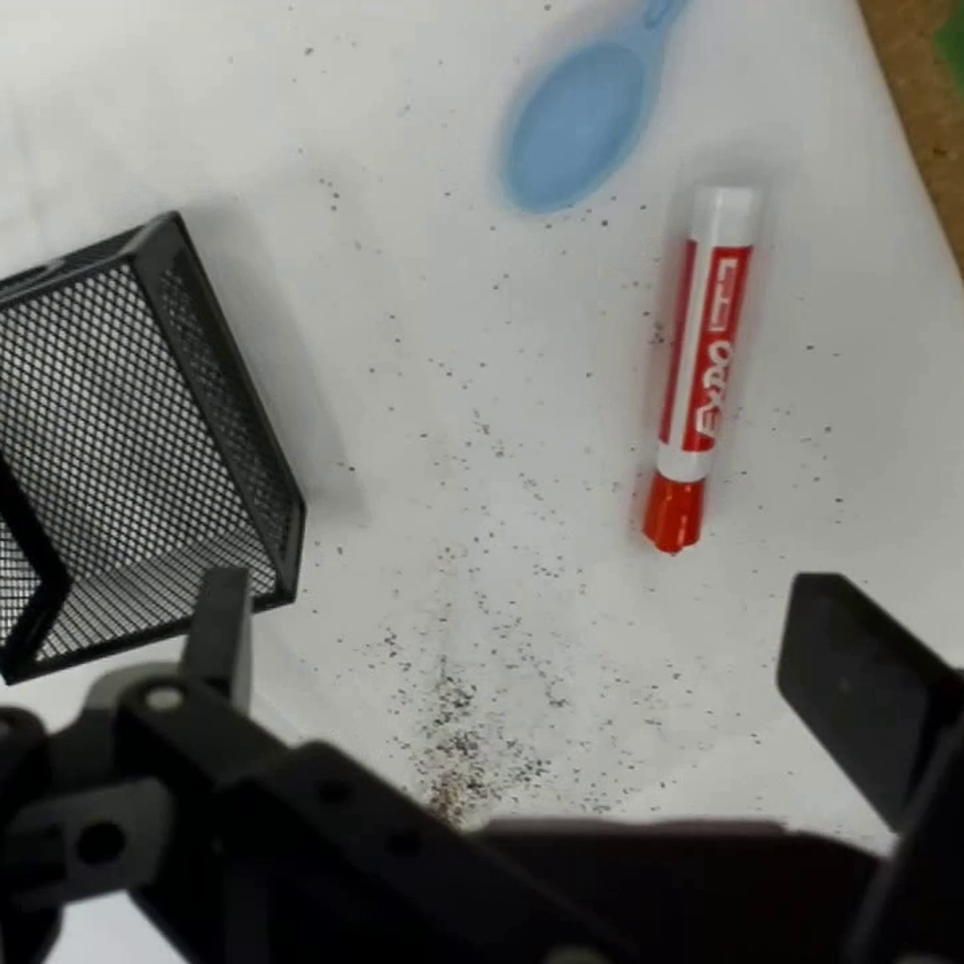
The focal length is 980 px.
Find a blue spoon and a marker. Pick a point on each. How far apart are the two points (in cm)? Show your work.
Blue spoon: at (581, 118), depth ≈ 27.9 cm
Marker: at (730, 205), depth ≈ 28.4 cm
Gap in the image plane ≈ 5.0 cm
Depth gap = 28.4 - 27.9 = 0.5 cm
Distance = sqrt(gap in the image plane^2 + depth gap^2) = sqrt(5.0^2 + 0.5^2) = 5.0 cm
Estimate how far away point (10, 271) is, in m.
0.31
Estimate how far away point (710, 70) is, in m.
0.27
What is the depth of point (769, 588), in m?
0.35
